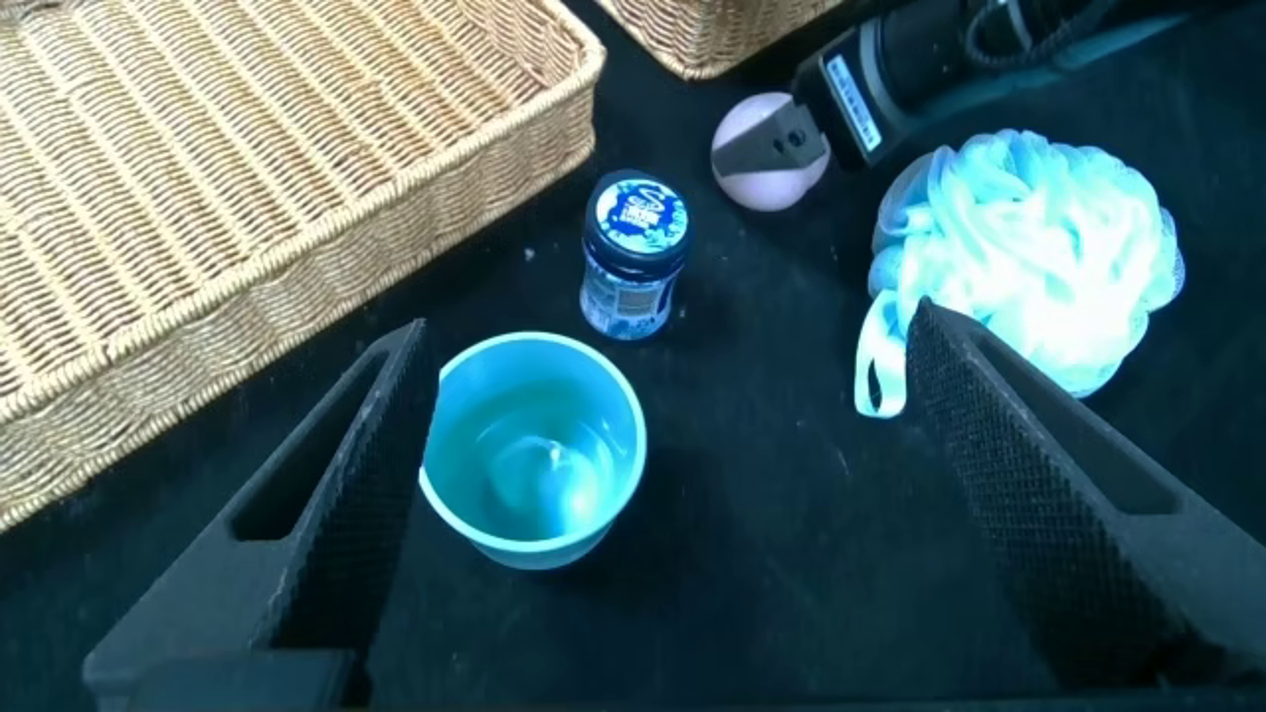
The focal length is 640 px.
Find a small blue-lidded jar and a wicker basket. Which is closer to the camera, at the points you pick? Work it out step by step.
Small blue-lidded jar: at (635, 216), depth ≈ 28.0 cm
Wicker basket: at (262, 147), depth ≈ 36.5 cm
Comparison: 28.0 < 36.5
Closer to the camera: small blue-lidded jar
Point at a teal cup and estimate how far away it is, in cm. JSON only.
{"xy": [535, 461], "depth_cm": 30.4}
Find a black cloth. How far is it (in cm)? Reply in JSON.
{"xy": [784, 582], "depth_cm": 29.4}
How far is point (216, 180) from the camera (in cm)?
35.3
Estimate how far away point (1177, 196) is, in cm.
41.9
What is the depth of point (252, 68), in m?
0.39
